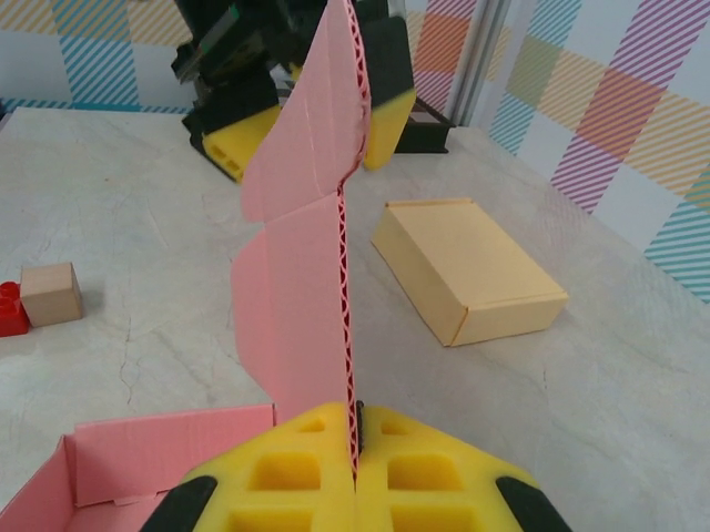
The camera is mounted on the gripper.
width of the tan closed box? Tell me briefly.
7 inches, roughly.
